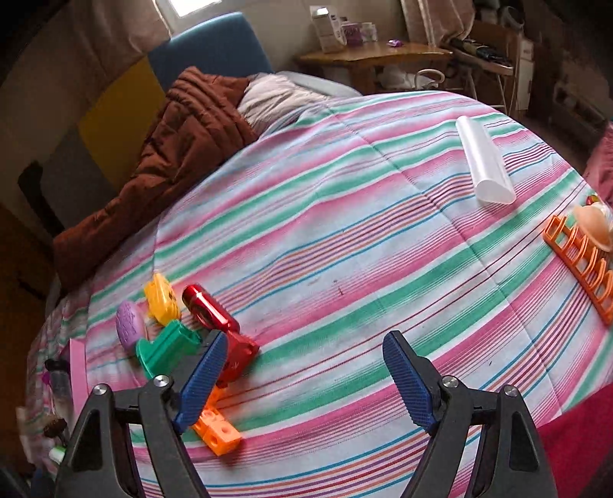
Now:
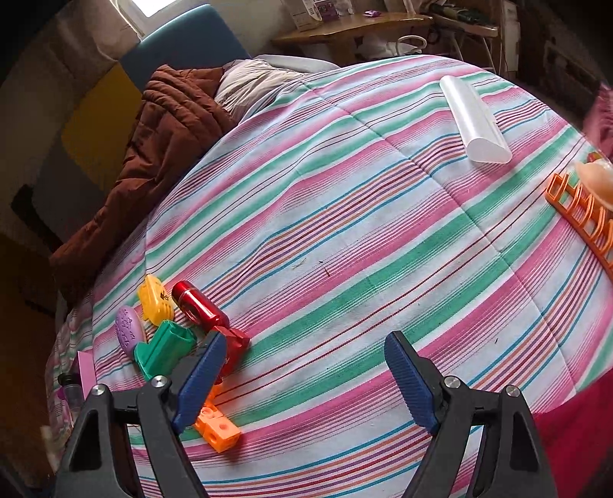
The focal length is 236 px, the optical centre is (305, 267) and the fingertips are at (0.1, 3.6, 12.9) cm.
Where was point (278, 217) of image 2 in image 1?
[296, 235]
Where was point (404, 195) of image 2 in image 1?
[416, 226]
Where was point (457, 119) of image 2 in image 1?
[469, 159]
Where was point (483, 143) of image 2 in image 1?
[491, 185]
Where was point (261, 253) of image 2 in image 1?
[277, 267]
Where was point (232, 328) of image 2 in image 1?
[243, 335]
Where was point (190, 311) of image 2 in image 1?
[202, 314]
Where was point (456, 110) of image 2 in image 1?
[469, 150]
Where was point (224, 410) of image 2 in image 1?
[228, 414]
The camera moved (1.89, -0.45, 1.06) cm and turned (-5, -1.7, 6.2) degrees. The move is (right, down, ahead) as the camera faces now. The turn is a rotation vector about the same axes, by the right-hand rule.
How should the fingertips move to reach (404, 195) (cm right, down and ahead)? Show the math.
Match in image 1: (416, 226)
Lens distortion: significant, but it mostly cancels in the depth
Corrected for the turn = (416, 226) rotated by (5, 1.7, -6.2) degrees = (421, 191)
Disparity in x = 421 - 404 = 17 px
Pixels from centre = 421 - 305 = 116 px
Depth = (focal length * move right - pixels from centre * move ahead) / disparity = (236 * 1.89 - 116 * 1.06) / 17 = (446.04 - 122.96) / 17 = 323.08 / 17 = 19.0 cm
Right of the camera: about 8.8 cm
Down from the camera: about -6.4 cm
From the fingertips = (right, down, depth) - fingertips = (8.8, -6.4, 19.0) - (0.1, 3.6, 12.9) = (8.7, -10.0, 6.1) cm
Between the fingers? no
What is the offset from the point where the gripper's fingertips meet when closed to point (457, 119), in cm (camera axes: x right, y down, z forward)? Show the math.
Match in image 1: (469, 159)
Lens distortion: significant, but it mostly cancels in the depth
Corrected for the turn = (469, 159) rotated by (5, 1.7, -6.2) degrees = (473, 111)
Disparity in x = 473 - 457 = 16 px
Pixels from centre = 473 - 305 = 168 px
Depth = (focal length * move right - pixels from centre * move ahead) / disparity = (236 * 1.89 - 168 * 1.06) / 16 = (446.04 - 178.08) / 16 = 267.96 / 16 = 16.7 cm
Right of the camera: about 15.6 cm
Down from the camera: about -15.1 cm
From the fingertips = (right, down, depth) - fingertips = (15.6, -15.1, 16.7) - (0.1, 3.6, 12.9) = (15.5, -18.7, 3.8) cm
Between the fingers? no
